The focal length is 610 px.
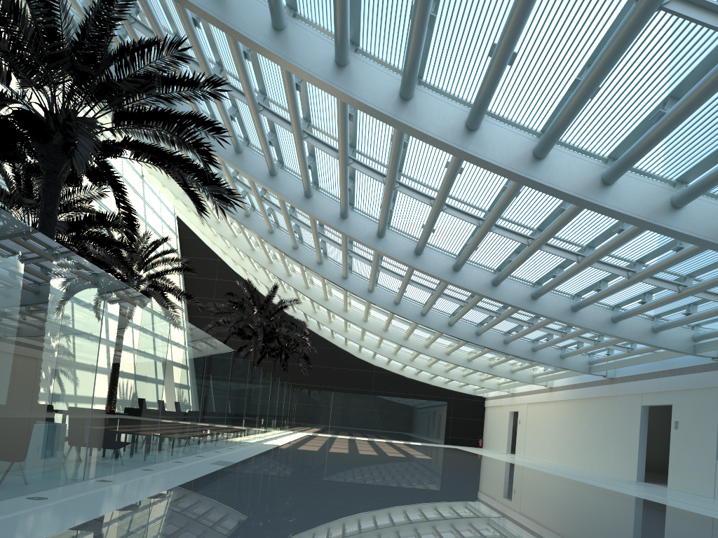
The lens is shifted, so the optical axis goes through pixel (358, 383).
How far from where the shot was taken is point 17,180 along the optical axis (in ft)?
44.1

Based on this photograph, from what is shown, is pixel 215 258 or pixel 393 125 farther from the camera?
pixel 215 258

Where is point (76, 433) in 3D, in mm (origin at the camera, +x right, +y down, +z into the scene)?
(-3386, 615, 7317)

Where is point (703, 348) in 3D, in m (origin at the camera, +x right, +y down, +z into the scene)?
(7.72, -0.77, 13.69)

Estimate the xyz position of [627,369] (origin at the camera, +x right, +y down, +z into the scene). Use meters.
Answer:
(8.43, -0.41, 19.16)

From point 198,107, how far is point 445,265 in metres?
6.42

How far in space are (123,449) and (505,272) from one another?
8.33 m

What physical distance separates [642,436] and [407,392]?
70.2 ft

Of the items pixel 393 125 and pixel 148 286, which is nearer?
pixel 393 125

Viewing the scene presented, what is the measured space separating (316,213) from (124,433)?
7366 mm

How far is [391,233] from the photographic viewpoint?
1408 centimetres

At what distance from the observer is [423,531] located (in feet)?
21.4

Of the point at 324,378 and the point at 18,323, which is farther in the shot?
the point at 324,378

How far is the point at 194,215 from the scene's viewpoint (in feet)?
107

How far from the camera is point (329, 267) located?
20.2 meters

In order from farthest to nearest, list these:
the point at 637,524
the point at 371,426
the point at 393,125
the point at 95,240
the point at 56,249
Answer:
the point at 371,426 > the point at 95,240 > the point at 637,524 > the point at 393,125 > the point at 56,249

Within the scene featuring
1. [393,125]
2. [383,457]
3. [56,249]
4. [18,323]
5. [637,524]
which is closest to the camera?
[18,323]

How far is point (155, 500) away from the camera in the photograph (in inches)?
273

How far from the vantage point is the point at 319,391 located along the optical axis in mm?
37356

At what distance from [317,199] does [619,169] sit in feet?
26.0

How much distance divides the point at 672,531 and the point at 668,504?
427cm

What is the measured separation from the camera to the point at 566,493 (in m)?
12.6

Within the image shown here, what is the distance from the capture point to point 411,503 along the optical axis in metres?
8.75
